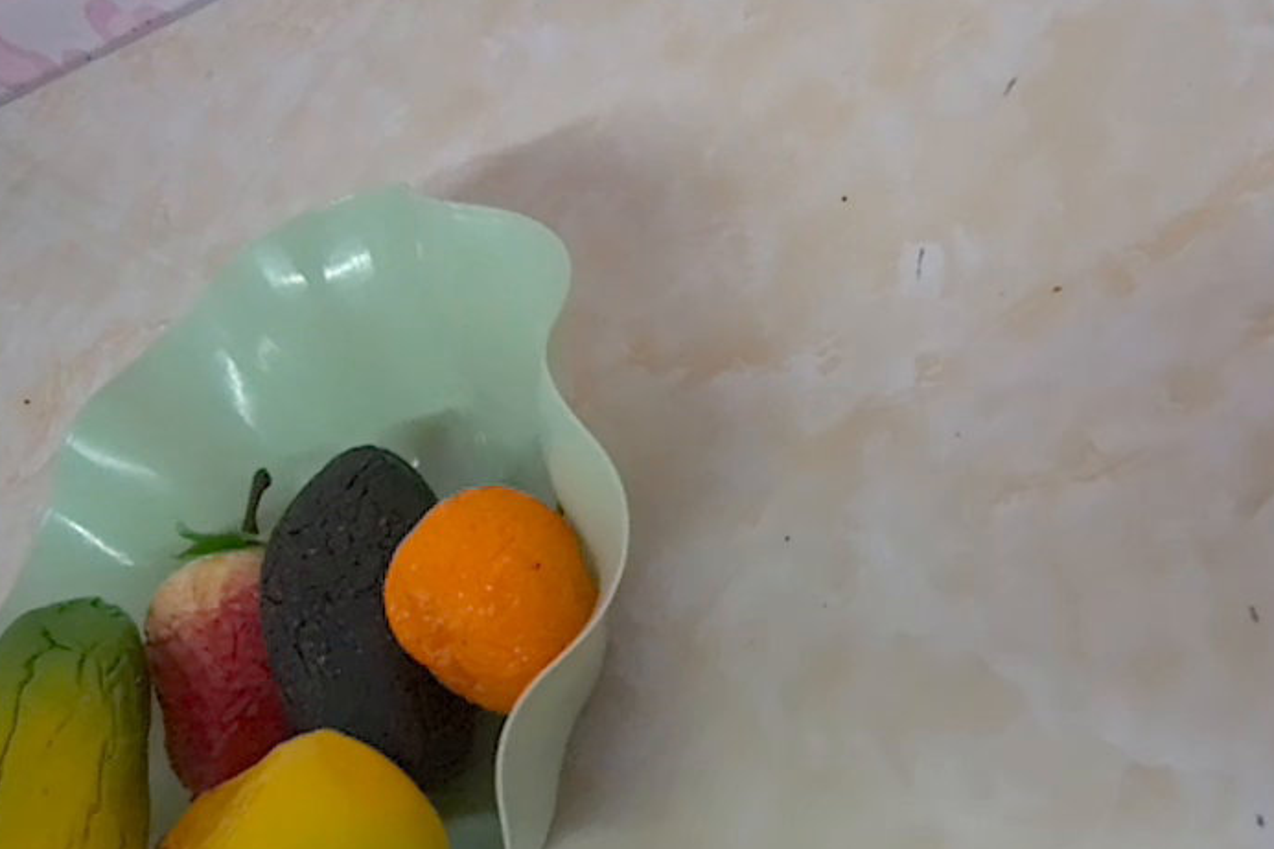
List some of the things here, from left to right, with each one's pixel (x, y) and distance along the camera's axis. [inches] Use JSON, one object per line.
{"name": "red strawberry", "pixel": [208, 671], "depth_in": 12.7}
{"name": "dark avocado", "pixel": [335, 662], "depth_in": 11.6}
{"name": "orange fruit", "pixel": [492, 586], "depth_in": 10.6}

